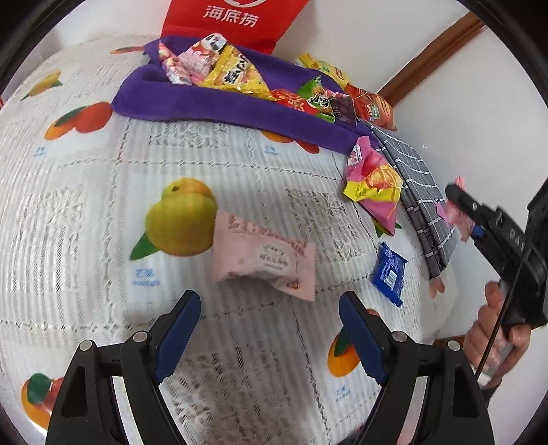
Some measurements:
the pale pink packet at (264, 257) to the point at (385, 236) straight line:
19 centimeters.
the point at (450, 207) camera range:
18 centimeters.
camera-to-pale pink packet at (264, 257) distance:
12 centimeters.
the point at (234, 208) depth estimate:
16 centimeters.
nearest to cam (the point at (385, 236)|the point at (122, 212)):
The point at (122, 212).
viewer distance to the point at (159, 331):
7 centimeters.
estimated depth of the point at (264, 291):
14 centimeters.
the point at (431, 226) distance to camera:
28 centimeters.
